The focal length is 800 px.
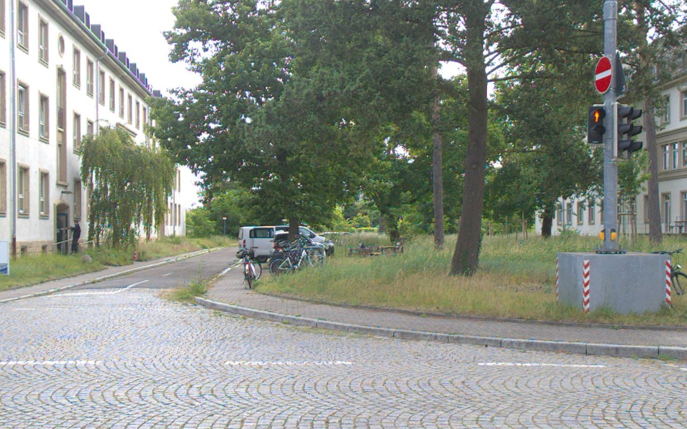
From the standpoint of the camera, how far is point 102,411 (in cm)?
659

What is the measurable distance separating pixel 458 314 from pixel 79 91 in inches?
1394

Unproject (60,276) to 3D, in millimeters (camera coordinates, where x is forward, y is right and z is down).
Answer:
(26967, -9711, 2007)

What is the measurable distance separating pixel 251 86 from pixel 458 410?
83.0 feet

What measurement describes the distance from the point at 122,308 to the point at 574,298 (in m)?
8.85

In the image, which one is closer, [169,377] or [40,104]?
[169,377]

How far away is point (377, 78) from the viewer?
56.6 feet

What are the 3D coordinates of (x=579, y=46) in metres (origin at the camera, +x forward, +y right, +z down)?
(20.82, 6.05, -4.13)

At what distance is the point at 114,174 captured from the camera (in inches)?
1673

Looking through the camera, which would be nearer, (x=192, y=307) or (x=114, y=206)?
(x=192, y=307)

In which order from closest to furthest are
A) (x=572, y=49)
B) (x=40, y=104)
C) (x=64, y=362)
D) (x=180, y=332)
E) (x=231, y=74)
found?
(x=64, y=362) < (x=180, y=332) < (x=572, y=49) < (x=231, y=74) < (x=40, y=104)

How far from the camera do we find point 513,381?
8041 mm

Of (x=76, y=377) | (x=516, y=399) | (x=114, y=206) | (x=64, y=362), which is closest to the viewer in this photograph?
(x=516, y=399)

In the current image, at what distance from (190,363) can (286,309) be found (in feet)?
20.5

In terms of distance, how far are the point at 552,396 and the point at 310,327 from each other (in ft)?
22.0

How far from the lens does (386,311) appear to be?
14804 millimetres

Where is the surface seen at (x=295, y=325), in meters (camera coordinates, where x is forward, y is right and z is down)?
(13.62, -0.83, 1.82)

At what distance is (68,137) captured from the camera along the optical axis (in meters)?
41.7

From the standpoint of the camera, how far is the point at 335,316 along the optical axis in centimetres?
1431

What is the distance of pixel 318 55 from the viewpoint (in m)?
21.6

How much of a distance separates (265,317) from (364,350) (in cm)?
489

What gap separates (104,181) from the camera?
45132mm

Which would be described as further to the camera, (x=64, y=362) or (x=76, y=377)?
(x=64, y=362)
